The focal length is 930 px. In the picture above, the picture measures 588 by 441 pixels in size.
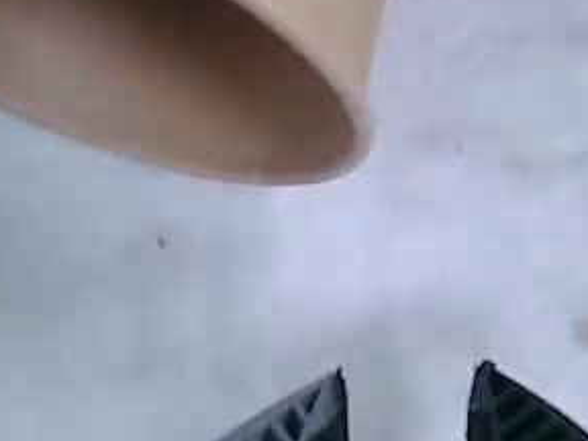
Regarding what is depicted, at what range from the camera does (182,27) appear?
13.8 cm

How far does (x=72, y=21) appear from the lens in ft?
0.445

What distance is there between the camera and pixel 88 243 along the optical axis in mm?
152

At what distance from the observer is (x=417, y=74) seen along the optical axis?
0.146 meters

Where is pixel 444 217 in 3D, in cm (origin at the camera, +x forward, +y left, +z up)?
(14.5, -2.4, 0.0)

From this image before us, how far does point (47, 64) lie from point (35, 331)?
44mm

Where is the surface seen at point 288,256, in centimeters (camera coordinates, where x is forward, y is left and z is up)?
(14.8, 0.1, -0.6)

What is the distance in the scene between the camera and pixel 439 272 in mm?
145

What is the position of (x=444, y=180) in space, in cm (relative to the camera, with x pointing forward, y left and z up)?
(14.5, -2.4, 0.6)

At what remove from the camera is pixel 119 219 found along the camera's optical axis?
15.2 centimetres

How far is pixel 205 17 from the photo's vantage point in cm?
13.7

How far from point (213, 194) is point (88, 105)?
2.4 centimetres

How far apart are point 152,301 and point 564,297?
6.5cm

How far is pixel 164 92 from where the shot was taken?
138 millimetres

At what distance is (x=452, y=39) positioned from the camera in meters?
0.146

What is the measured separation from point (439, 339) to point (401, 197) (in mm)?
23

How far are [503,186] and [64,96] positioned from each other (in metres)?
0.067

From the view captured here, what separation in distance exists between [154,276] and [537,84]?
6.8 cm
